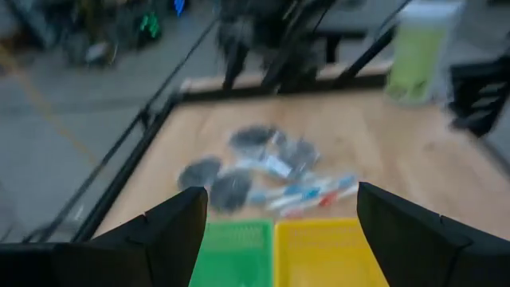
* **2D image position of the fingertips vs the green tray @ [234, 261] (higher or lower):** higher
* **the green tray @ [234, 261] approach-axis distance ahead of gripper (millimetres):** 204
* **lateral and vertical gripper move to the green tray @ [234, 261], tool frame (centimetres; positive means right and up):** [-4.4, -23.6]
